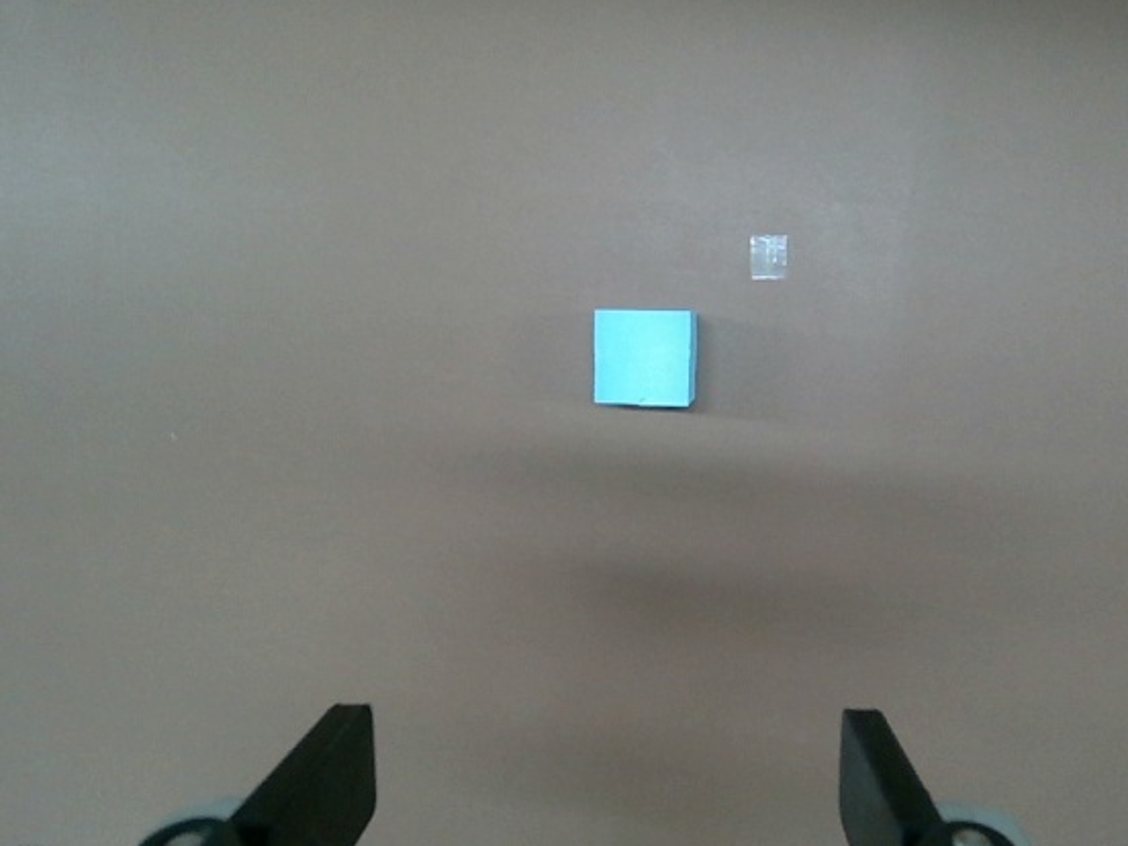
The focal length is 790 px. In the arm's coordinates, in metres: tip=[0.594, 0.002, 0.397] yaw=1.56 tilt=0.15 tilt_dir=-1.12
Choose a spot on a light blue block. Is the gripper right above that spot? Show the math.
Light blue block: pixel (642, 344)
Going straight down, the gripper lands at: (721, 423)
Error right in the picture ≈ -0.052 m
Error up in the picture ≈ 0.057 m
Picture right, in the arm's axes = (cos(yaw), sin(yaw)) = (cos(1.56), sin(1.56)) = (0.011, 1.000)
Picture up, in the arm's axes = (-sin(yaw), cos(yaw)) = (-1.000, 0.011)
Move = error right × picture right + error up × picture up = -0.052 × (0.011, 1.000) + 0.057 × (-1.000, 0.011) = (-0.058, -0.051) m
Goal = tip + move = (0.594, 0.002) + (-0.058, -0.051) = (0.536, -0.049) m
Distance to move = √((-0.058)² + (-0.051)²) = 0.077 m
Lined up (within 0.02 m)? 0.077 ≥ 0.02, so no
